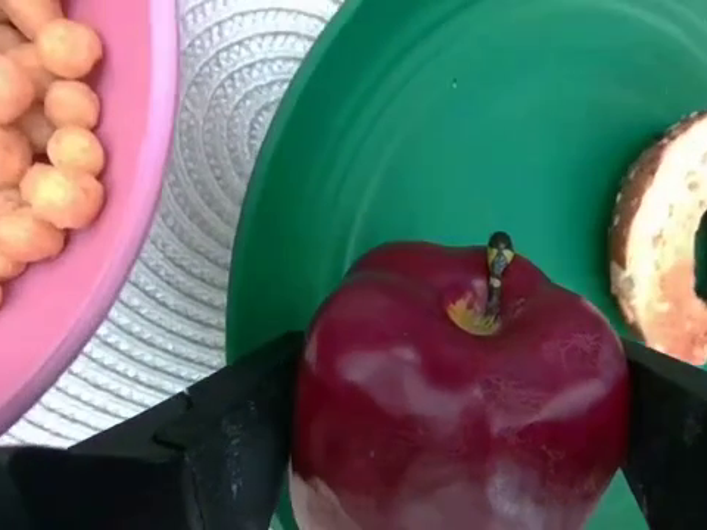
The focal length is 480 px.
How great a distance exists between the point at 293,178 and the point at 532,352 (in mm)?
73

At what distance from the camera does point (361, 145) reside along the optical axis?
139 millimetres

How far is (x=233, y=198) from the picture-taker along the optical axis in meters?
0.142

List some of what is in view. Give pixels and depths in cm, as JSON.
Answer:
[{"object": "red apple", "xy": [464, 390], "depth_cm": 7.2}]

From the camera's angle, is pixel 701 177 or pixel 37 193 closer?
pixel 37 193

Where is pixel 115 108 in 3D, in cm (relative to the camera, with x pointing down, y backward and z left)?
(-3.1, -9.8, 4.6)

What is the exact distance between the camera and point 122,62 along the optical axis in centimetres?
9.2

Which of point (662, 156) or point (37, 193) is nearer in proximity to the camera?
point (37, 193)

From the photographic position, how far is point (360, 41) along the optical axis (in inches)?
4.66

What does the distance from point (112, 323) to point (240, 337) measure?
44 mm

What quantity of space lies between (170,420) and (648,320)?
16.2cm

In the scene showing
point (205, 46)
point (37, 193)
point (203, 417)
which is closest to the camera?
point (203, 417)

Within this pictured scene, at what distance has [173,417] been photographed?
69 mm

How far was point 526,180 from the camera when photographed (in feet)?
0.526

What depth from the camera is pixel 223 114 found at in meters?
0.138

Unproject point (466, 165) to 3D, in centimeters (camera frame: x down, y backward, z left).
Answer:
(-3.3, -15.5, -3.7)

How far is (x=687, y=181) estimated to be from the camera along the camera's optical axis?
0.506 ft

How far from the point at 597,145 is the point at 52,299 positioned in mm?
168
